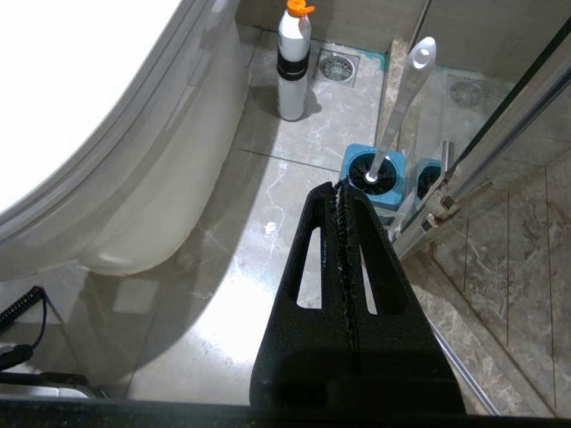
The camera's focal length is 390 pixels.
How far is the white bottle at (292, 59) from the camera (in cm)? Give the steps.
Real span ≈ 5.4 cm
Edges: (277, 58), (307, 61)
Span in pixels = √((307 - 277)² + (61 - 58)²) = 30 px
Depth = focal length · real span / span in pixels = 390 · 5.4 / 30 = 70.2 cm
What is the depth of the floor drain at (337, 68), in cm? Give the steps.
Real span ≈ 7.9 cm
Edges: (320, 68), (353, 68)
Span in pixels = 353 - 320 = 33 px
Depth = focal length · real span / span in pixels = 390 · 7.9 / 33 = 93.4 cm
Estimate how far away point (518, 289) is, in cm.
69.7
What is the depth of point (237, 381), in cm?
64.0
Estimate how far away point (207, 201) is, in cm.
75.7
